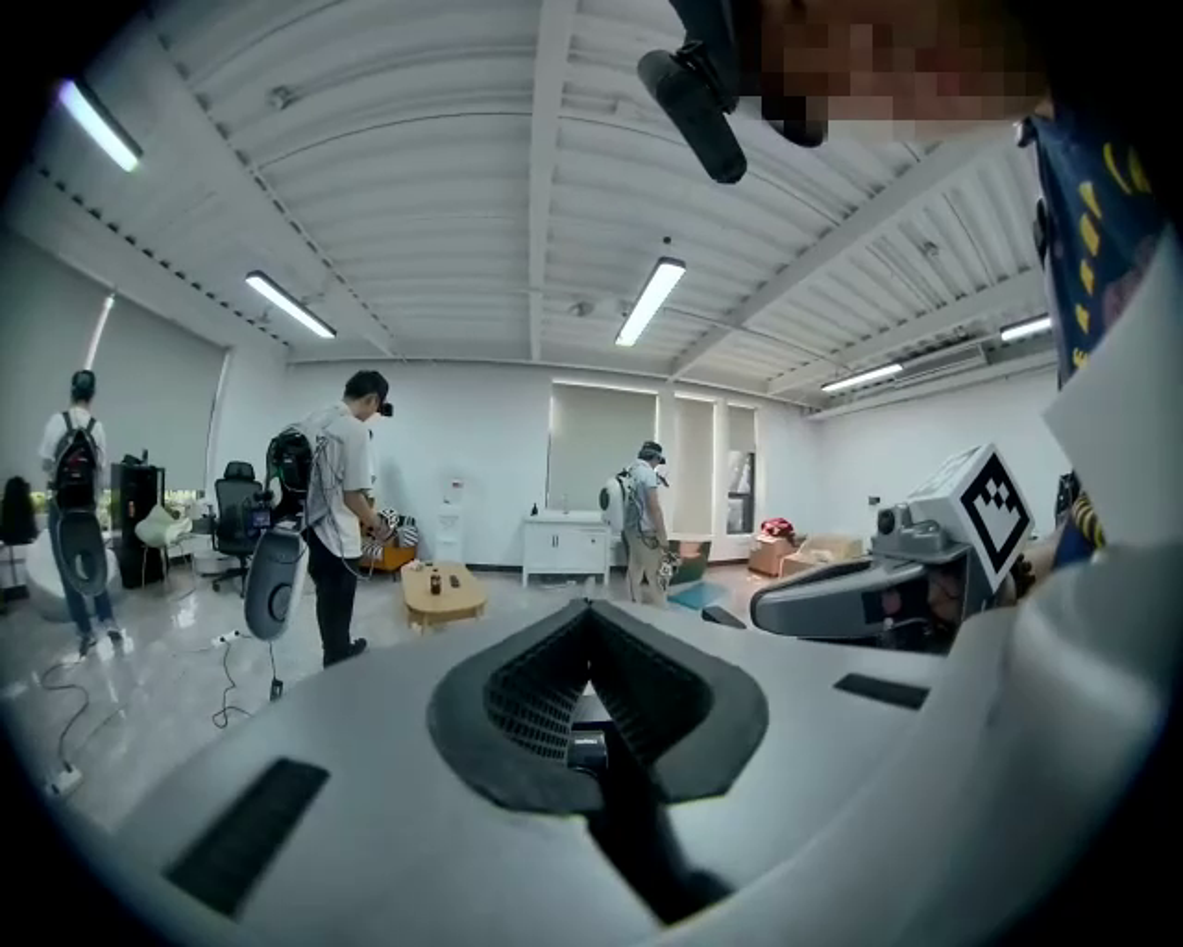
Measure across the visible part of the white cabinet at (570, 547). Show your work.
Actual size: about 103.8 cm
Opposite edges: (522, 547), (610, 547)
Size in the image = 610 - 522 = 88 px
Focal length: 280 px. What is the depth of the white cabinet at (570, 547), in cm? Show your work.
Distance = focal length * actual size / size in the image = 280 * 103.8 / 88 = 330.3 cm
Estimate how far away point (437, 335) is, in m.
3.09
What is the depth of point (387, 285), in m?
2.06
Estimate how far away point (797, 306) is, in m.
2.12
